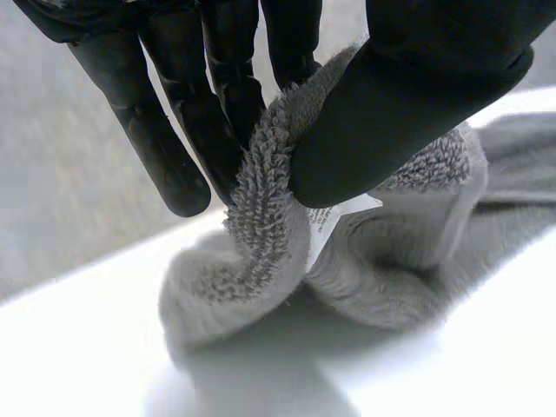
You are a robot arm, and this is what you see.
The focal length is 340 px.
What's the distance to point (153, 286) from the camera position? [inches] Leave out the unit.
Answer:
14.6
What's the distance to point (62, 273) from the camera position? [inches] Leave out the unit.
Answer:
21.5
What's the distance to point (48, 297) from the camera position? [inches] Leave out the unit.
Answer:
18.3
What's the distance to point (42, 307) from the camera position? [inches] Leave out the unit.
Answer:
17.0
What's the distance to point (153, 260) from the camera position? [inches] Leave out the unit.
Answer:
18.4
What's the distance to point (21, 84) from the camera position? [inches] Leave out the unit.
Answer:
19.3
